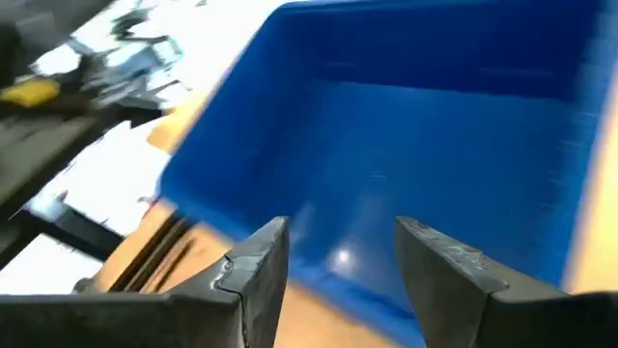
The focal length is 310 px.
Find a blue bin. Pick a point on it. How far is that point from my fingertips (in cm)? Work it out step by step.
Where the fingertips would meet: at (345, 229), depth: about 10.9 cm
Blue bin: at (410, 107), depth: about 58.5 cm
Forward = object depth - fingertip depth = 58.5 - 10.9 = 47.6 cm
Right of the fingertips: about 16.8 cm
Down from the fingertips: about -14.6 cm
Straight-line distance = sqrt(forward^2 + right^2 + down^2) = sqrt(47.6^2 + 16.8^2 + (-14.6)^2) = 52.5 cm
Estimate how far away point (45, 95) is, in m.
0.42
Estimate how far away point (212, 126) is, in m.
0.58
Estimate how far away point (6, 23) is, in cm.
37.8
